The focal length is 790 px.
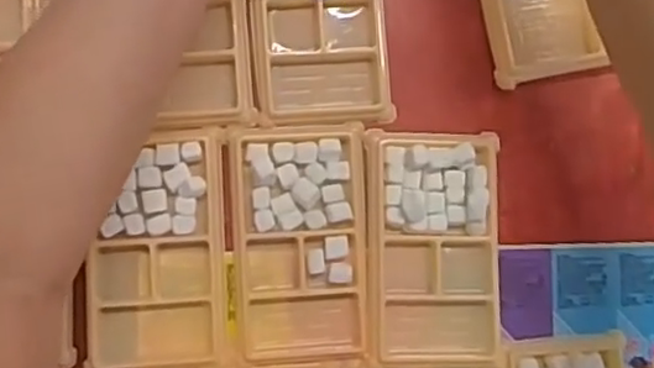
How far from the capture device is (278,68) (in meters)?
0.468

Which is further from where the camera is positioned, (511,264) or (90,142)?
(511,264)

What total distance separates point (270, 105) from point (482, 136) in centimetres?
12.8

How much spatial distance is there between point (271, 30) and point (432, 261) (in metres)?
0.166

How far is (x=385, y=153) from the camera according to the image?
1.519ft

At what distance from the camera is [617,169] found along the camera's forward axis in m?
0.484

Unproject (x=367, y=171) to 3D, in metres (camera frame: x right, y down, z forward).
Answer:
(0.024, -0.008, 0.469)

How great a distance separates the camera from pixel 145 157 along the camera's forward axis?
0.453m

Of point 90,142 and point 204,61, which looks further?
point 204,61

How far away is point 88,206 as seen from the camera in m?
0.338

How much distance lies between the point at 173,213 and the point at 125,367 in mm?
92

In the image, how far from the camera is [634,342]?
1.583 ft

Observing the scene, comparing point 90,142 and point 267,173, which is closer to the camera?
point 90,142

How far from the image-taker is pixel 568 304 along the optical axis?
0.479 meters

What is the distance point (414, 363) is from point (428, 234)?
0.244ft

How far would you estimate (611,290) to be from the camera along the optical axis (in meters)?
0.481

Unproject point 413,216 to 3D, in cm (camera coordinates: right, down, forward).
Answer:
(5.0, 1.9, 45.1)

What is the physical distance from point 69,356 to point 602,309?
31.5 cm

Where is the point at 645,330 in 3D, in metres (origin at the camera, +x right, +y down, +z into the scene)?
(0.196, 0.090, 0.484)

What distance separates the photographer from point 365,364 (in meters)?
0.454

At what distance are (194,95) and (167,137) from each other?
30 mm
